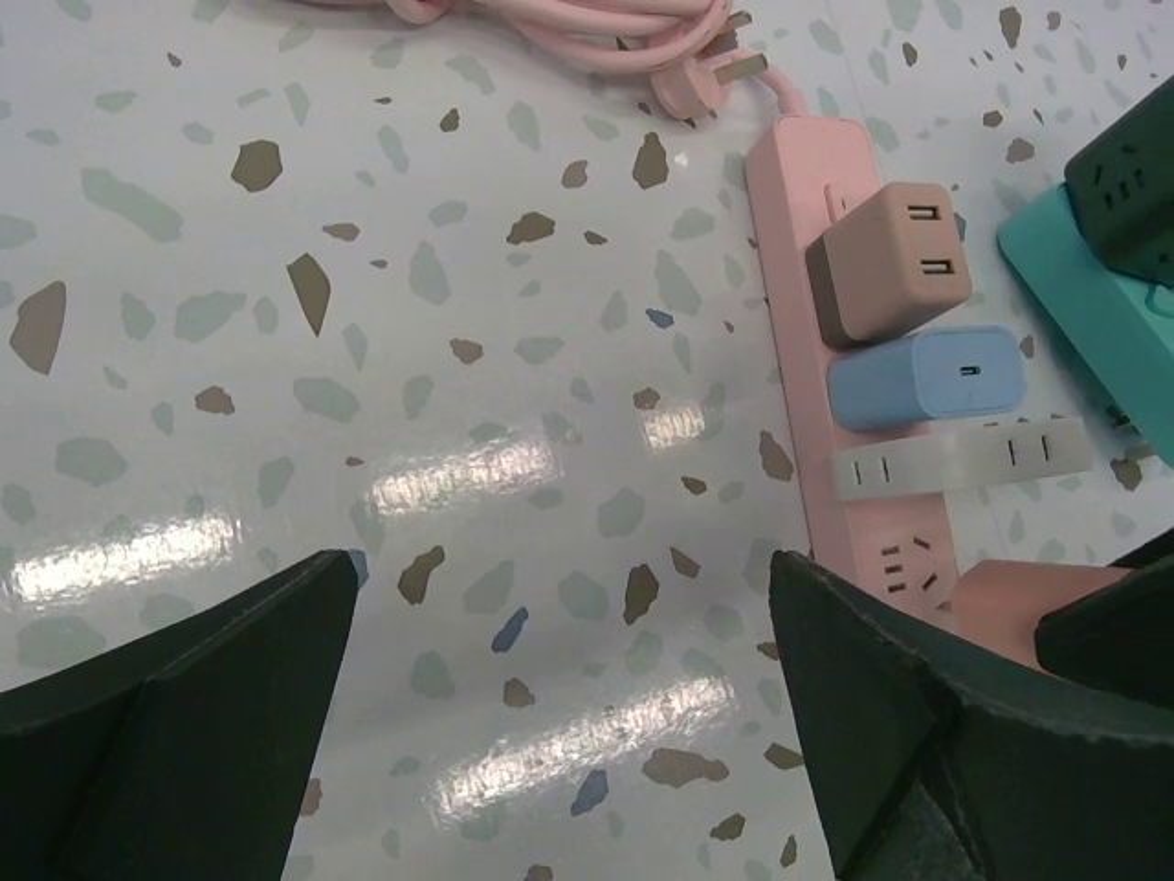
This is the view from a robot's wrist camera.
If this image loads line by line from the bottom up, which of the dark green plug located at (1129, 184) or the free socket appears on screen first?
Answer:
the free socket
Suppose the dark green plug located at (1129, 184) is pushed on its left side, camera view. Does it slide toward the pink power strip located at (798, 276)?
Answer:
no
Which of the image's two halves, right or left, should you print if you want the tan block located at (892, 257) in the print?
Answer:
right
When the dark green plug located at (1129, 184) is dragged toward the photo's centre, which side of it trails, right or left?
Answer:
right
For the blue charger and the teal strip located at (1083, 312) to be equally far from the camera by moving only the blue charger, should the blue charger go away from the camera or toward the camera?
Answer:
away from the camera
